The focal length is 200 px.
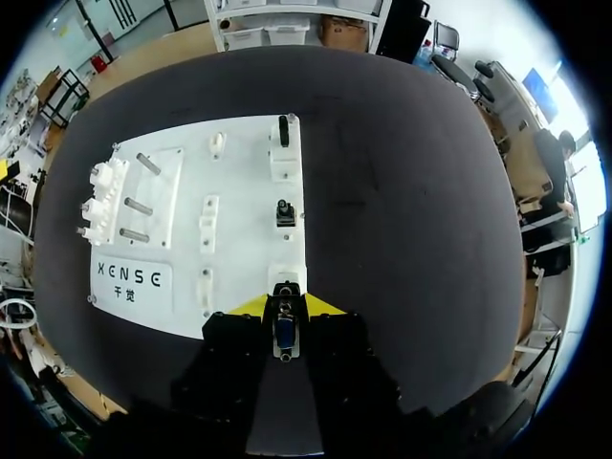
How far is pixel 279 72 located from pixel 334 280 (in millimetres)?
314

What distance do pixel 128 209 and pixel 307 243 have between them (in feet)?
0.733

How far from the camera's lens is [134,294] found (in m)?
0.166

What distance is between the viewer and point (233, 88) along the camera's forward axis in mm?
248

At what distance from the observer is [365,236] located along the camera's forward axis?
201 millimetres

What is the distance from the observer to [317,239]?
0.652ft

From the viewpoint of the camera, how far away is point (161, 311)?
6.54 inches

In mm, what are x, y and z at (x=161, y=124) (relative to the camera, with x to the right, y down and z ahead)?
(-203, -150, 231)

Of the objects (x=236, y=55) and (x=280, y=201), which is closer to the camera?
(x=280, y=201)

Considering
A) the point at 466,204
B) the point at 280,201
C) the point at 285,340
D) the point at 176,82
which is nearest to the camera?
the point at 285,340

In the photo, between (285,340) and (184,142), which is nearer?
(285,340)

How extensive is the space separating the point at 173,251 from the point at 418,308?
274 mm

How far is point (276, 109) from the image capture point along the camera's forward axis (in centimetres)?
23.7

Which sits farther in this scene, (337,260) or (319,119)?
(319,119)

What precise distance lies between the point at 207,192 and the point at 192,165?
0.139ft

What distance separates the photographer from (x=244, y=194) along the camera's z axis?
0.653 ft

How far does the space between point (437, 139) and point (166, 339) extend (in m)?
0.457

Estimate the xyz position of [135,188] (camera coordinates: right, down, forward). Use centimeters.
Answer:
(-20.3, -4.4, 19.6)

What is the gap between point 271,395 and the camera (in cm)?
15.7

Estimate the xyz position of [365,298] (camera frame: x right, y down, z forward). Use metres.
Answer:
(0.071, 0.076, 0.186)

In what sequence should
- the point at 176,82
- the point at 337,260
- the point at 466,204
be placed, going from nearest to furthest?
the point at 337,260 < the point at 466,204 < the point at 176,82

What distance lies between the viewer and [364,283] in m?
0.190

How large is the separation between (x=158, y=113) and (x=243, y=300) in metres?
0.312
